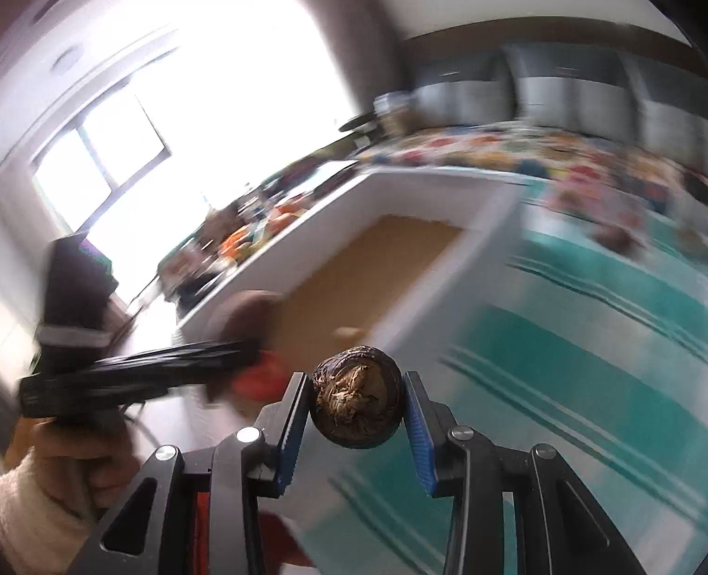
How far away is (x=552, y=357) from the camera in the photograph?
0.237 metres

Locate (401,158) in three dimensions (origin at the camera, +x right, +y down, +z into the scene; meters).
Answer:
(0.196, -0.543, 1.098)

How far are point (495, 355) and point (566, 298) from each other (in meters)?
0.123

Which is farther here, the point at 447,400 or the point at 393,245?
the point at 393,245

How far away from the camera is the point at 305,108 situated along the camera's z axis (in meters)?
1.661

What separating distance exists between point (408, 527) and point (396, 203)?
19.97 inches

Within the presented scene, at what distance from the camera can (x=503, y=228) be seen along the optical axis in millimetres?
293

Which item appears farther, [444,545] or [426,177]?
[426,177]

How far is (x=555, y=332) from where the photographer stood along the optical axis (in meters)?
0.254

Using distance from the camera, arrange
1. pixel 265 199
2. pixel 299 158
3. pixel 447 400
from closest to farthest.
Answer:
pixel 447 400 → pixel 265 199 → pixel 299 158

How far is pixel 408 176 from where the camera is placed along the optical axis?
459mm

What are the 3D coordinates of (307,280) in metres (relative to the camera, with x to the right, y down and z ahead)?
(-0.081, -0.012, 0.495)

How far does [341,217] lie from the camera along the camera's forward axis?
51.0cm

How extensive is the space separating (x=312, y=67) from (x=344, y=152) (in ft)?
2.310

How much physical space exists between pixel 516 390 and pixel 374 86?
1.814 metres

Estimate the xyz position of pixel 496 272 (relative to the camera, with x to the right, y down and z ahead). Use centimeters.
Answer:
(17.2, -2.0, 31.4)

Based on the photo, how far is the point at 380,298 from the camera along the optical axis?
39.1 centimetres

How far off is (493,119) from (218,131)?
198.5cm

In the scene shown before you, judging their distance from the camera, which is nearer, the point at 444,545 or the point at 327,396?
the point at 327,396

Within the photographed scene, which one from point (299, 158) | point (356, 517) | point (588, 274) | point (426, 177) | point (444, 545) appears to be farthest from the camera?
point (299, 158)

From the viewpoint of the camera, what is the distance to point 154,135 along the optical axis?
1778 millimetres

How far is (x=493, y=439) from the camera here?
0.208 meters

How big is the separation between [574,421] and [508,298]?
0.172 meters
